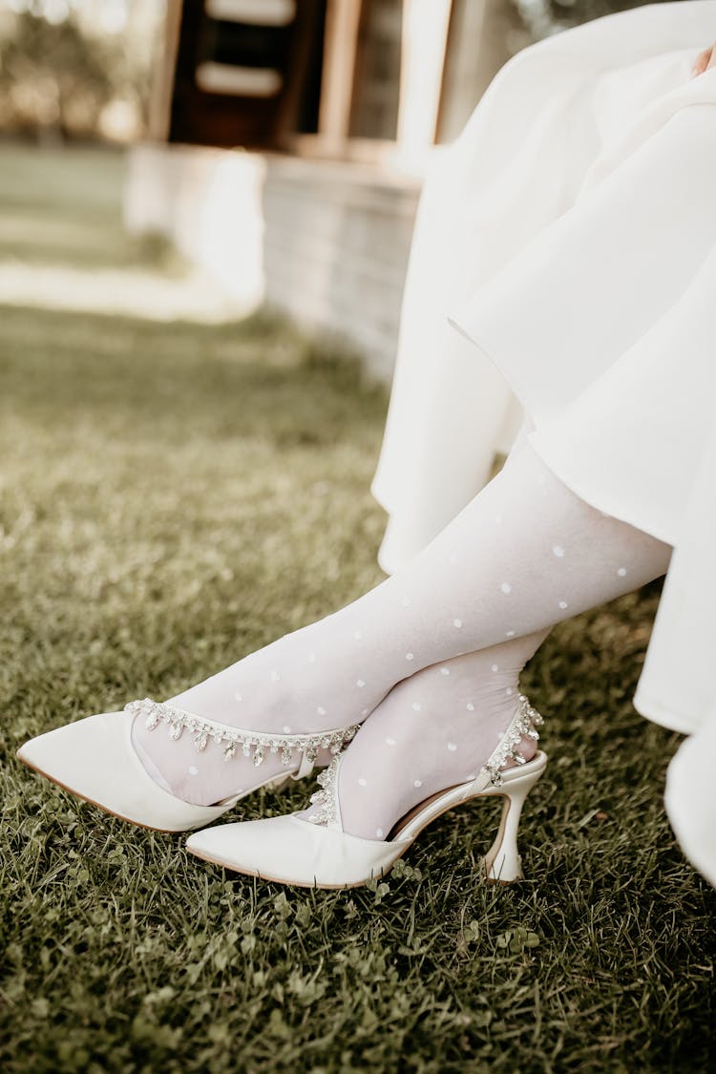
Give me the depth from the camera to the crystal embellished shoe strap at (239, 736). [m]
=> It's about 0.988 m away.
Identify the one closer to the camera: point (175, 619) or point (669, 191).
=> Point (669, 191) is the nearer one.
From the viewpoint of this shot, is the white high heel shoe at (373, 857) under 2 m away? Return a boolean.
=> True
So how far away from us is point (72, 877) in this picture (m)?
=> Its depth is about 0.992 m.
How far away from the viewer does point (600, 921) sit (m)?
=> 1.004 m, roughly.
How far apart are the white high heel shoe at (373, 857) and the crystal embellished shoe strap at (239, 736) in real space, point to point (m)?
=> The distance is about 0.120 m.
